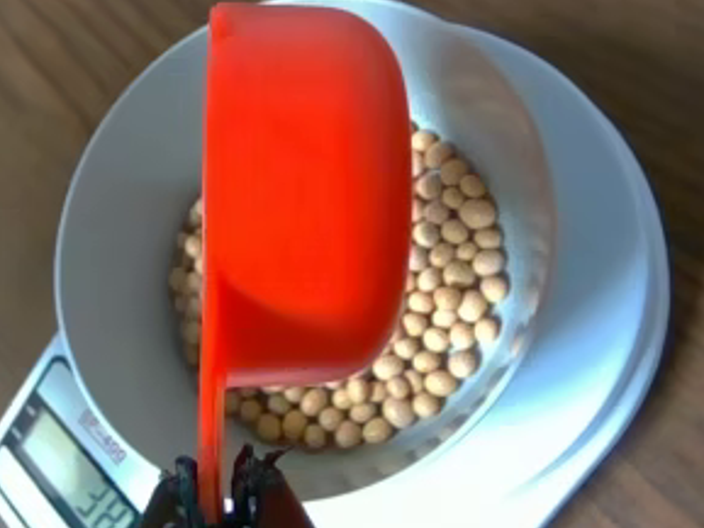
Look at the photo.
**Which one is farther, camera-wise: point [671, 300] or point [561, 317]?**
point [671, 300]

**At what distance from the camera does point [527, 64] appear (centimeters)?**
21.8cm

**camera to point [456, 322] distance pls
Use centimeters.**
20.2cm

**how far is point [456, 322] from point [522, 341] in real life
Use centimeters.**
4.0cm

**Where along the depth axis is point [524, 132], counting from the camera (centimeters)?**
16.8cm

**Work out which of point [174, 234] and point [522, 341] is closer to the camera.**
point [522, 341]

